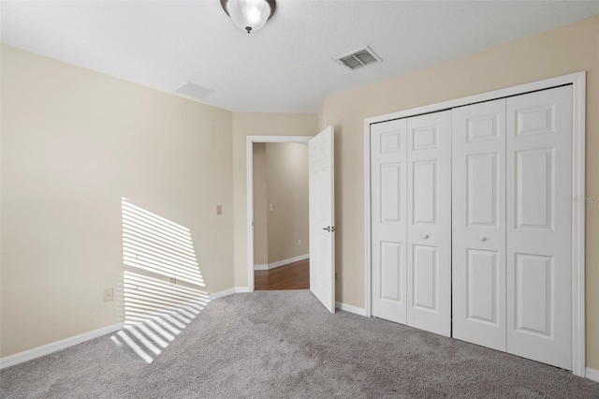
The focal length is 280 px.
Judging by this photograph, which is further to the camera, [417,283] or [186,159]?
[186,159]

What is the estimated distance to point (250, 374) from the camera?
204 centimetres

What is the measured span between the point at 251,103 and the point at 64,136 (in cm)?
190

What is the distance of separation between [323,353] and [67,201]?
8.37 feet

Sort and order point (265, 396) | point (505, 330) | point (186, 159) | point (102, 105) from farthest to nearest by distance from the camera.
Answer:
point (186, 159)
point (102, 105)
point (505, 330)
point (265, 396)

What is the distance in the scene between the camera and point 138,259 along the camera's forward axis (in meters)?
2.90

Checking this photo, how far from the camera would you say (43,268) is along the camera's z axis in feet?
7.57

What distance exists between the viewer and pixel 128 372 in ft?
6.80

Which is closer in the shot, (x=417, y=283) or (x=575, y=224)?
(x=575, y=224)

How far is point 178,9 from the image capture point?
1.74 meters

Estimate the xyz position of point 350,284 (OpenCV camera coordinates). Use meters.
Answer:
(0.58, 0.96, 3.16)

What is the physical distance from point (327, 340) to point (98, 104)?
9.96 ft

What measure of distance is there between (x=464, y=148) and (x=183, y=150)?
9.67ft

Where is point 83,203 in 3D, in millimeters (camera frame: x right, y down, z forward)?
(-1959, 38, 2529)

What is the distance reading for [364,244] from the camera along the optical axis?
3020 millimetres

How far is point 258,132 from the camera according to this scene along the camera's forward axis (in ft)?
12.6

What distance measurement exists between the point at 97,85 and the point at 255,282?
3.15 m

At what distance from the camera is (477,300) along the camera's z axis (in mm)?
2369

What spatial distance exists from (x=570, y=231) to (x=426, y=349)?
1.38 m

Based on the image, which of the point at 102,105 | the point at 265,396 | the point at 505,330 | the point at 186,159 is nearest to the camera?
the point at 265,396

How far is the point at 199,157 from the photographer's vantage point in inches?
137

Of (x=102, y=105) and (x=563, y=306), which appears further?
(x=102, y=105)

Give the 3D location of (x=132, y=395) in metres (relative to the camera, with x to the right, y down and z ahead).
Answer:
(-1.09, 1.28, 1.82)
